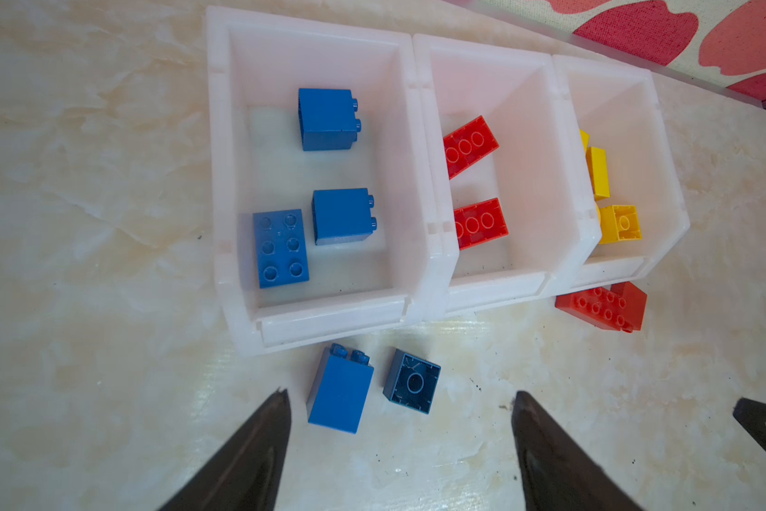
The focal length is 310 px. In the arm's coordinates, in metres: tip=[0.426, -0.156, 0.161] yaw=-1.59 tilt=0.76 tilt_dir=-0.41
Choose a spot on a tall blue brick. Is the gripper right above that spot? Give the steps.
Tall blue brick: pixel (341, 396)
Spot straight below the gripper: (342, 352)
Error right in the image ~ -0.001 m
Error up in the image ~ -0.024 m
Image right, in the arm's axes = (cos(yaw), sin(yaw)) = (cos(-1.59), sin(-1.59)) = (-0.019, -1.000)
Image up, in the arm's axes = (-sin(yaw), cos(yaw)) = (1.000, -0.019)
Move = error right * image right + error up * image up = -0.001 * (-0.019, -1.000) + (-0.024) * (1.000, -0.019) = (-0.024, 0.001) m
New position = tip + move = (0.426, -0.156) + (-0.024, 0.001) = (0.402, -0.155) m
Distance to move = sqrt((-0.024)**2 + 0.001**2) = 0.024 m
Lined up (within 0.02 m)? 0.024 >= 0.02, so no
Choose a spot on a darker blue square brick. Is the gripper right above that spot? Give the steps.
Darker blue square brick: pixel (413, 382)
Spot straight below the gripper: (342, 352)
Error right in the image ~ 0.054 m
Error up in the image ~ -0.024 m
Image right, in the arm's axes = (cos(yaw), sin(yaw)) = (cos(-1.59), sin(-1.59)) = (-0.019, -1.000)
Image up, in the arm's axes = (-sin(yaw), cos(yaw)) = (1.000, -0.019)
Move = error right * image right + error up * image up = 0.054 * (-0.019, -1.000) + (-0.024) * (1.000, -0.019) = (-0.025, -0.054) m
New position = tip + move = (0.426, -0.156) + (-0.025, -0.054) = (0.401, -0.210) m
Distance to move = sqrt((-0.025)**2 + (-0.054)**2) = 0.060 m
Lined up (within 0.02 m)? 0.060 >= 0.02, so no
